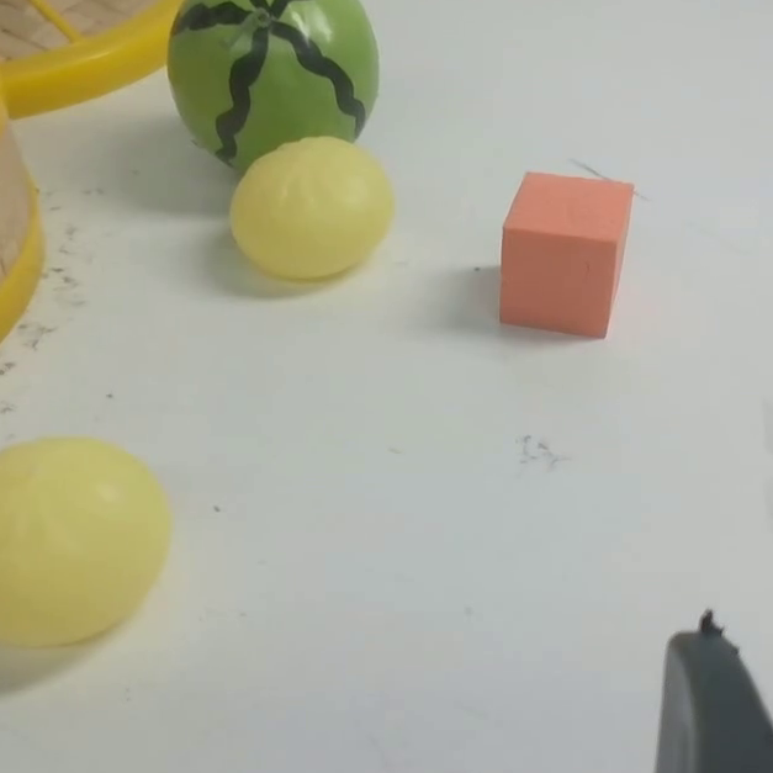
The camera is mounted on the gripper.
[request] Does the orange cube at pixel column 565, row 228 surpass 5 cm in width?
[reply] no
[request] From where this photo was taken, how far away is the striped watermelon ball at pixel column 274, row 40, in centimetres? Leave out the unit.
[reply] 36.4
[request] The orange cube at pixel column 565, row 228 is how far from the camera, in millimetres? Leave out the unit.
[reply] 323
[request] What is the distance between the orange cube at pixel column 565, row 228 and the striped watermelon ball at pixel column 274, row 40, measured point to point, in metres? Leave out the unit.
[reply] 0.119
